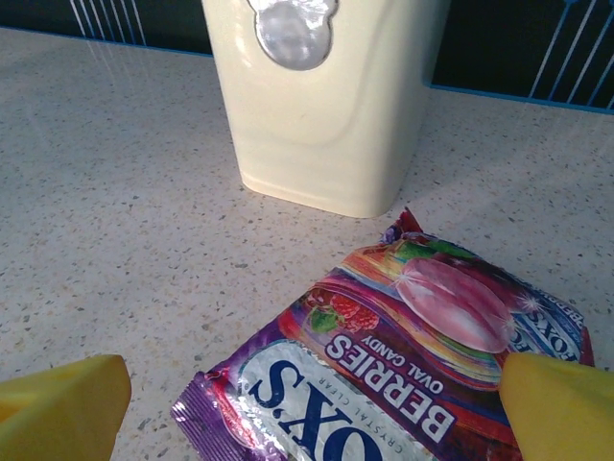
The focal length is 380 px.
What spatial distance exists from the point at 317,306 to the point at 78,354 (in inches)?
4.96

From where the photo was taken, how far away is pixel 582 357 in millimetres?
147

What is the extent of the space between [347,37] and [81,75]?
1.297ft

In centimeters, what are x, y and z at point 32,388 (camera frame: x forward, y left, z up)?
(7.3, 5.5, -3.0)

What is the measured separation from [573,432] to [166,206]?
0.843 ft

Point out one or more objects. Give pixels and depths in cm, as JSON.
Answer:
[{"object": "snack packet", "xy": [402, 365], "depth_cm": 14.5}]

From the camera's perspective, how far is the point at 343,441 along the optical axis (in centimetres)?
13.2

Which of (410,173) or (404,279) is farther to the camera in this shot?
(410,173)

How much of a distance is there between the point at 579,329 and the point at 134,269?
0.230 metres

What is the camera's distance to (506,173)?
0.283m

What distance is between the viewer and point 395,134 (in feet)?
0.704

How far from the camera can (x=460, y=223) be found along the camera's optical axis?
0.246 meters

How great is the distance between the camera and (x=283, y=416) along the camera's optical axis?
0.468 feet

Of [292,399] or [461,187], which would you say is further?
[461,187]

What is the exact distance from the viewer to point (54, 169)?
30.2cm

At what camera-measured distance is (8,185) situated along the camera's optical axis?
0.948 feet

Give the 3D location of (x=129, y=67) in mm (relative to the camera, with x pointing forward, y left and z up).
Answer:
(446, 215, 200)

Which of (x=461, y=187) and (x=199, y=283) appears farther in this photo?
(x=461, y=187)
